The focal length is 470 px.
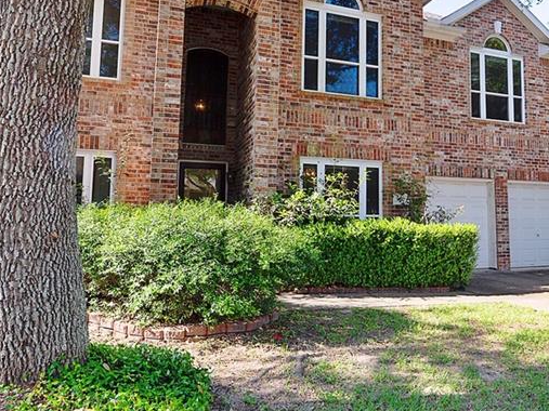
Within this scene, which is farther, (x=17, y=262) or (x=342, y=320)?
(x=342, y=320)

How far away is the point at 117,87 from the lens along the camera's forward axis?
30.7 ft

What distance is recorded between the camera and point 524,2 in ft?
41.2

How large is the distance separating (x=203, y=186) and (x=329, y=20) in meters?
5.05

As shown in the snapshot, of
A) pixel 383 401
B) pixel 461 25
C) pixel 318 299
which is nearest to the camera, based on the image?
pixel 383 401

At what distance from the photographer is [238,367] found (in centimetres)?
457

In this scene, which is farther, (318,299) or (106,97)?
(106,97)

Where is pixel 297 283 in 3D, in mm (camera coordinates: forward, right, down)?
(7595, 393, 1221)

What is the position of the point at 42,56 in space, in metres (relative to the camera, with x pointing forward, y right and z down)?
(3.19, -1.52, -0.99)

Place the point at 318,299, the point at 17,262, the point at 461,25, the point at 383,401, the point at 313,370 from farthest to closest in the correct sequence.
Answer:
the point at 461,25
the point at 318,299
the point at 313,370
the point at 383,401
the point at 17,262

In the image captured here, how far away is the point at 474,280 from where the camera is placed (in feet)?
33.1

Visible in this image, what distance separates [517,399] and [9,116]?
4.29 meters

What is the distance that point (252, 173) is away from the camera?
9202 mm

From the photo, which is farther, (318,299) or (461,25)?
(461,25)

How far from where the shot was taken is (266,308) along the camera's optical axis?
597cm

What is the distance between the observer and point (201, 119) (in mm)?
11987

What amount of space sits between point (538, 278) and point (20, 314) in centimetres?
1052

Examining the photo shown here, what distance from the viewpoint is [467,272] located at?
8850 mm

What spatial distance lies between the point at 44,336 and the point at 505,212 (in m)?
11.5

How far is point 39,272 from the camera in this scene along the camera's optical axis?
3.21m

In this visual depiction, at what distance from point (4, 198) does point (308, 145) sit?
23.1ft

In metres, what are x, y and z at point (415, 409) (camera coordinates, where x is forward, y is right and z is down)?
(3.64, 1.08, 1.54)

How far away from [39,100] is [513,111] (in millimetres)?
12413
